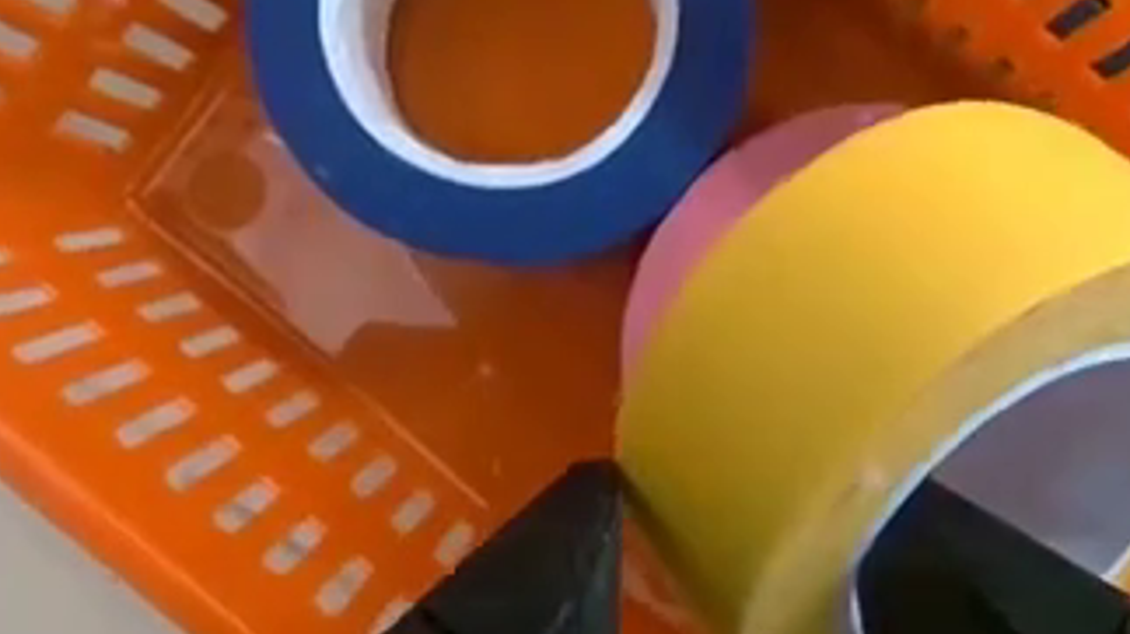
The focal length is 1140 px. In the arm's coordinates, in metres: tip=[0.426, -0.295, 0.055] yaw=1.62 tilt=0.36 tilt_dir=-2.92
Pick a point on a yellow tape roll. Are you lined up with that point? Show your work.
Yellow tape roll: pixel (974, 345)
Where the gripper would land: (759, 505)
Offset right in the picture: about 0.015 m
Offset up in the picture: about 0.016 m
Picture right, in the arm's axes = (cos(yaw), sin(yaw)) = (cos(1.62), sin(1.62)) = (-0.049, 0.999)
Picture up, in the arm's axes = (-sin(yaw), cos(yaw)) = (-0.999, -0.049)
Move = offset right * picture right + offset up * picture up = 0.015 * (-0.049, 0.999) + 0.016 * (-0.999, -0.049) = (-0.017, 0.014) m
Target = tip + move = (0.426, -0.295) + (-0.017, 0.014) = (0.409, -0.281) m
Distance to move = sqrt((-0.017)^2 + 0.014^2) = 0.022 m
Lined up (within 0.02 m)? 0.022 >= 0.02, so no
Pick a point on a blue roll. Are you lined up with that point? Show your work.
Blue roll: pixel (502, 12)
Where the gripper would land: (759, 505)
Offset right in the picture: about -0.035 m
Offset up in the picture: about 0.061 m
Picture right, in the arm's axes = (cos(yaw), sin(yaw)) = (cos(1.62), sin(1.62)) = (-0.049, 0.999)
Picture up, in the arm's axes = (-sin(yaw), cos(yaw)) = (-0.999, -0.049)
Move = offset right * picture right + offset up * picture up = -0.035 * (-0.049, 0.999) + 0.061 * (-0.999, -0.049) = (-0.059, -0.038) m
Target = tip + move = (0.426, -0.295) + (-0.059, -0.038) = (0.367, -0.333) m
Distance to move = sqrt((-0.059)^2 + (-0.038)^2) = 0.070 m
Lined up (within 0.02 m)? 0.070 >= 0.02, so no
